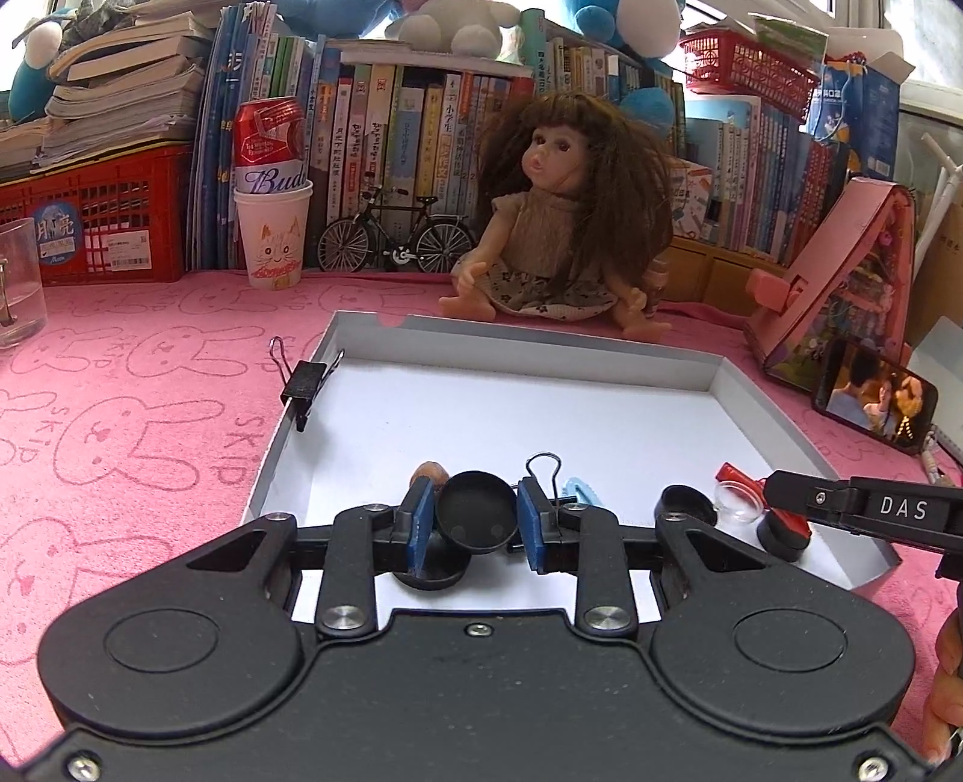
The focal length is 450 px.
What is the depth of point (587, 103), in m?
0.324
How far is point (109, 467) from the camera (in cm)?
16.8
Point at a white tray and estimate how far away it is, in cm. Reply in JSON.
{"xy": [747, 396], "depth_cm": 29.5}
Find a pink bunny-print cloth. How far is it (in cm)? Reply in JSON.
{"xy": [139, 385], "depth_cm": 23.0}
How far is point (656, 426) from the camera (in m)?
0.283
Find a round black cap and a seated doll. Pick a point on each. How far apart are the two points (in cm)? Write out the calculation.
Round black cap: pixel (476, 511), depth: about 15.9 cm
Seated doll: pixel (563, 228), depth: about 39.1 cm
Difference across the image: about 20.2 cm
Depth difference = 39.1 - 15.9 = 23.2 cm
Distance = sqrt(difference across the image^2 + depth difference^2) = sqrt(20.2^2 + 23.2^2) = 30.8 cm
